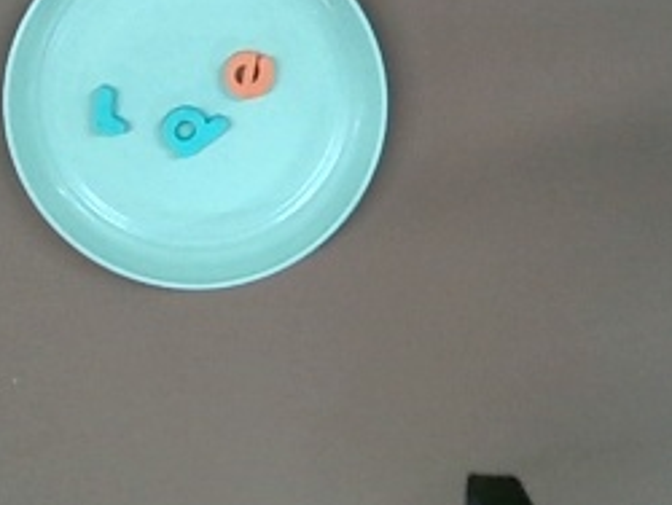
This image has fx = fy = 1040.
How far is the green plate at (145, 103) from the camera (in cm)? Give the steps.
Actual size ≈ 20.0 cm
Edge pixels: (4, 103), (388, 103)
Size in pixels = 388 − 4 = 384 px
Depth = focal length × actual size / size in pixels = 1040 × 20.0 / 384 = 54.2 cm
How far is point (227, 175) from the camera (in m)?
0.571
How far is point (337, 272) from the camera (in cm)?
58.9
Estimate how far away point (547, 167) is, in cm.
57.8
